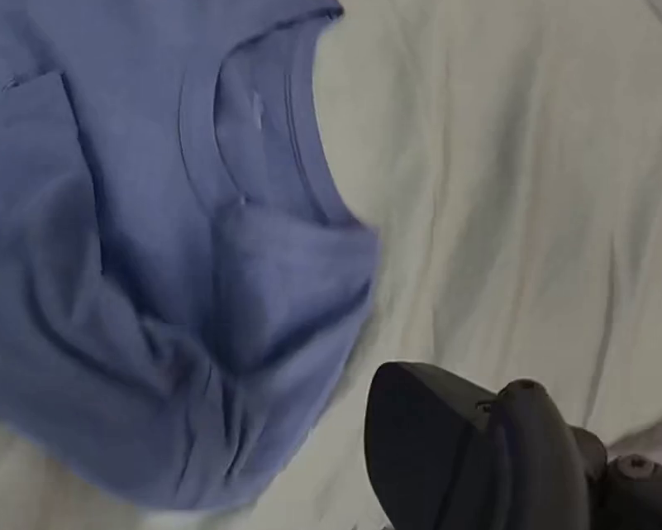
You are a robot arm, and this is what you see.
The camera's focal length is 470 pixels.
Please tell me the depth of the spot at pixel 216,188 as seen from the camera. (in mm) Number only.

214

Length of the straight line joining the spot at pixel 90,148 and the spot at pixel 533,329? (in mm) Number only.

241

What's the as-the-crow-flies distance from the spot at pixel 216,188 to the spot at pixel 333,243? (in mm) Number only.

61

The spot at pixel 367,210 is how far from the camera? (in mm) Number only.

238

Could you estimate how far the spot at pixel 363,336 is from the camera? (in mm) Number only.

213

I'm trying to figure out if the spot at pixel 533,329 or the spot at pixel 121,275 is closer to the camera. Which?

spot at pixel 121,275

